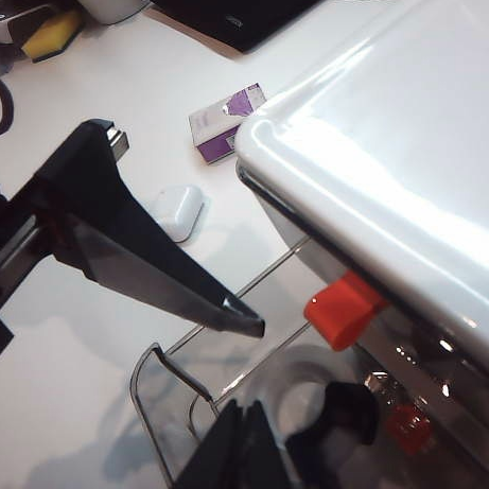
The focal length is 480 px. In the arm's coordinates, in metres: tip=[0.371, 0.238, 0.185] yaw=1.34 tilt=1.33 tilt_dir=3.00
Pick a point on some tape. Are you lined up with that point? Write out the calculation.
Tape: at (307, 404)
Going straight down, the gripper lands at: (246, 420)
Error right in the picture ≈ -0.030 m (as if seen from straight overhead; perspective puts the point's pixel right of the landing spot)
Error up in the picture ≈ 0.068 m
Picture right, in the arm's axes = (cos(yaw), sin(yaw)) = (cos(1.34), sin(1.34)) = (0.229, 0.973)
Picture up, in the arm's axes = (-sin(yaw), cos(yaw)) = (-0.973, 0.229)
Move = error right * picture right + error up * picture up = -0.030 * (0.229, 0.973) + 0.068 * (-0.973, 0.229) = (-0.073, -0.014) m
Goal = tip + move = (0.371, 0.238) + (-0.073, -0.014) = (0.298, 0.224) m
Distance to move = sqrt((-0.073)^2 + (-0.014)^2) = 0.074 m
Lined up (within 0.02 m)? 0.074 >= 0.02, so no
